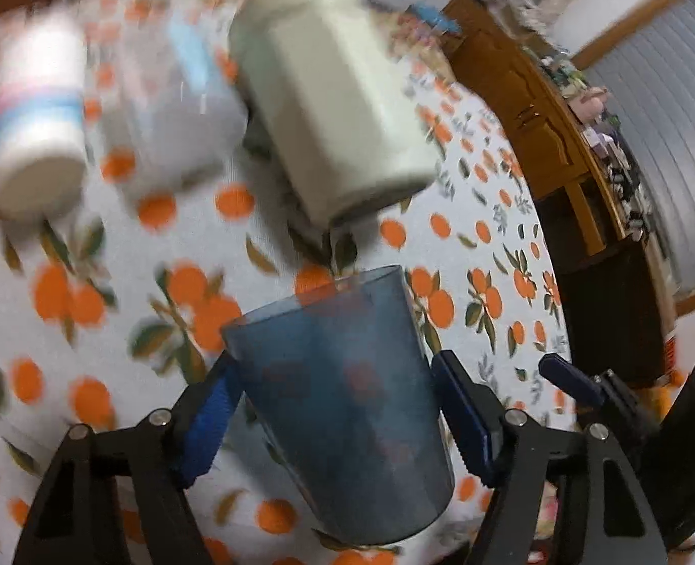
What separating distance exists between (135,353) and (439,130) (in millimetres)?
304

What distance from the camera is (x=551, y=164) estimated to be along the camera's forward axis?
1079 mm

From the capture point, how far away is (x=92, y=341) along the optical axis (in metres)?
0.101

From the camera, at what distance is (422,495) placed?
90mm

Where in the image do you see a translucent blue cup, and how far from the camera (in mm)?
(343, 401), 84 mm

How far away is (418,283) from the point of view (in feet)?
0.651

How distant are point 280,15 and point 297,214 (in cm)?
11.2

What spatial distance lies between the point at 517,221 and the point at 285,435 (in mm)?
311

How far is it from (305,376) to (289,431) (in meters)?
0.022

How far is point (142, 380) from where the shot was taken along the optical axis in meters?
0.108

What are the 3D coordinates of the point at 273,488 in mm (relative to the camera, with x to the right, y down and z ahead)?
(-34, 98, 121)

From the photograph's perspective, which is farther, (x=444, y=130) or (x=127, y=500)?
(x=444, y=130)

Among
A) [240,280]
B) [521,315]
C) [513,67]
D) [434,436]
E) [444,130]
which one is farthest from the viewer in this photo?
[513,67]

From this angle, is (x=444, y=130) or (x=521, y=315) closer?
(x=521, y=315)

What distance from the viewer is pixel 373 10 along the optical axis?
0.896 metres

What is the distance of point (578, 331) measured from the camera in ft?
2.507

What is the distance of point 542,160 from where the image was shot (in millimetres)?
1115

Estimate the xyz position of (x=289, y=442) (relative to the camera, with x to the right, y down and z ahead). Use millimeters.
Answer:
(-19, 52, 90)
